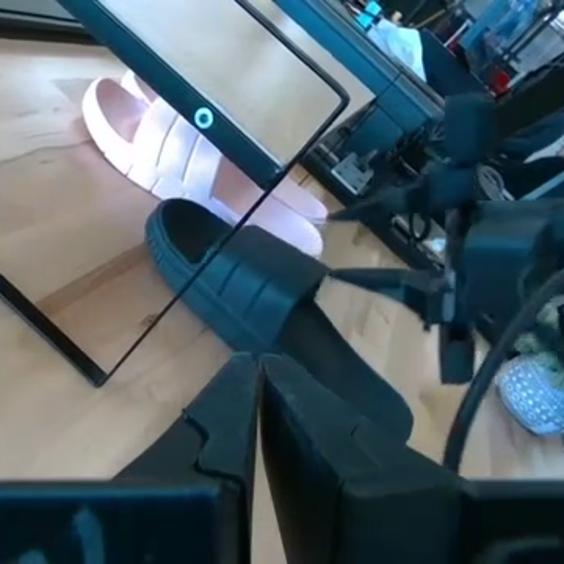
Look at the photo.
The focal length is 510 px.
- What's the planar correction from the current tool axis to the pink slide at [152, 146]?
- I'd say 5.8 centimeters to the left and 2.2 centimeters up.
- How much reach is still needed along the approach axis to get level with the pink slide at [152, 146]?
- About 32.4 centimeters, forward only.
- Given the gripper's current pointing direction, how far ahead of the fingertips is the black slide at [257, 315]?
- Still 21.3 centimeters.
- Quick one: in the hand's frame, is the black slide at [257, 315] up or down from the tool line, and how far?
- The up/down move of the end effector in its own frame that lines it up with the black slide at [257, 315] is 7.8 centimeters down.
